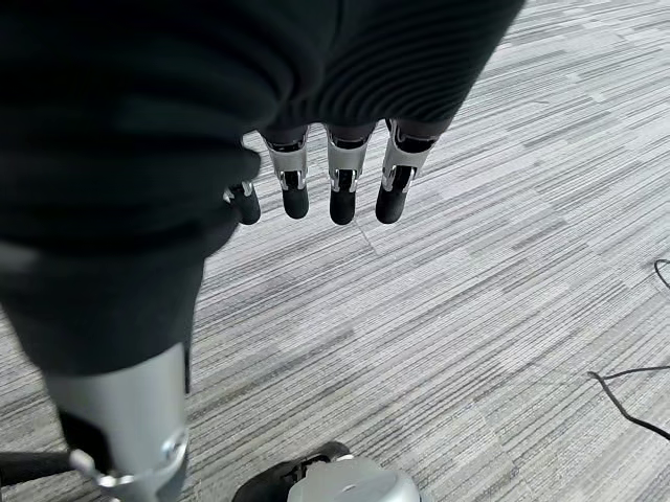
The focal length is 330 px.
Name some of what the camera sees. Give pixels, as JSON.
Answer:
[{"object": "floor", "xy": [471, 293]}]

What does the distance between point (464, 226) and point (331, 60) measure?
2.353 ft

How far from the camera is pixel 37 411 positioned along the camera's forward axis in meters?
0.493

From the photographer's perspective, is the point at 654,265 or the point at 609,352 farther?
the point at 654,265

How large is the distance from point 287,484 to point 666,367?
2.338 feet

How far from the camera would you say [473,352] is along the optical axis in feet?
1.927

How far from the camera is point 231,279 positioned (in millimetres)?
611

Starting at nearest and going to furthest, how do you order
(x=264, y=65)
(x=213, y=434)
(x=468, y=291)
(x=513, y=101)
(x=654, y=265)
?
(x=264, y=65) < (x=213, y=434) < (x=468, y=291) < (x=654, y=265) < (x=513, y=101)

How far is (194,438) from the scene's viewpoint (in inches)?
19.57

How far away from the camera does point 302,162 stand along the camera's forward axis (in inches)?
6.13

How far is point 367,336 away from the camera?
1.919 feet

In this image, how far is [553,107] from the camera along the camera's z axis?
2.974 feet

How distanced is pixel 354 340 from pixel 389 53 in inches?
21.44

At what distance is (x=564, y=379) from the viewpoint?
58.0 cm

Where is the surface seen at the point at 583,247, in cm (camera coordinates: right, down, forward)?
(56.7, -4.5, 71.1)

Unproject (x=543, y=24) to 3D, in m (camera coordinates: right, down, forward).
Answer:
(0.742, -0.807, 1.083)

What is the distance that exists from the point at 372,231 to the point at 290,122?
0.605 m

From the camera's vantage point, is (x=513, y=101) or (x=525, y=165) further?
(x=513, y=101)
